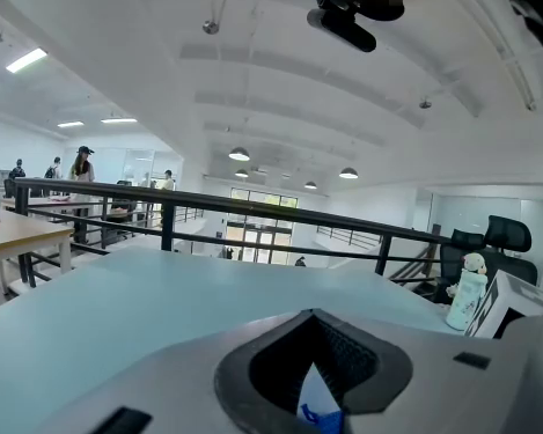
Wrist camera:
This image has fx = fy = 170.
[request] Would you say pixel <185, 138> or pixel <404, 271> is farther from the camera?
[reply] It's pixel <185, 138>.
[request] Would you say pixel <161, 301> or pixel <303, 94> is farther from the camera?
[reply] It's pixel <303, 94>.
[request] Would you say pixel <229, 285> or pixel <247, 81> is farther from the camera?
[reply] It's pixel <247, 81>.
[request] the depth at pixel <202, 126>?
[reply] The depth is 5.33 meters.
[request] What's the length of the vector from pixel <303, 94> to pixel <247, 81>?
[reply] Approximately 1.33 meters.
